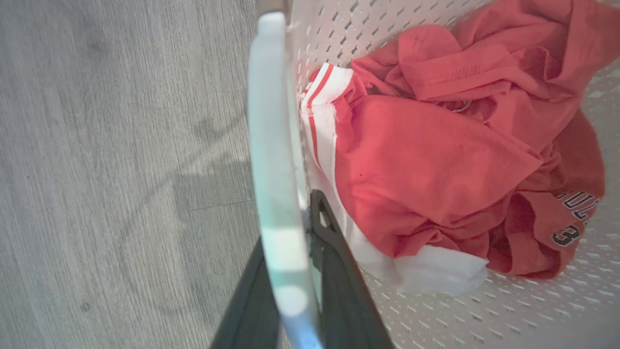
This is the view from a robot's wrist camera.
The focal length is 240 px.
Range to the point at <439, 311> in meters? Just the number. 0.164
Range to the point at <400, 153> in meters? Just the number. 0.170
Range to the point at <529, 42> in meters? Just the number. 0.160
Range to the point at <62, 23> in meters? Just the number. 0.205
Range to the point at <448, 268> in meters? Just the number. 0.171
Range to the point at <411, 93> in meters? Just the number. 0.178
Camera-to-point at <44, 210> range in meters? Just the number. 0.216
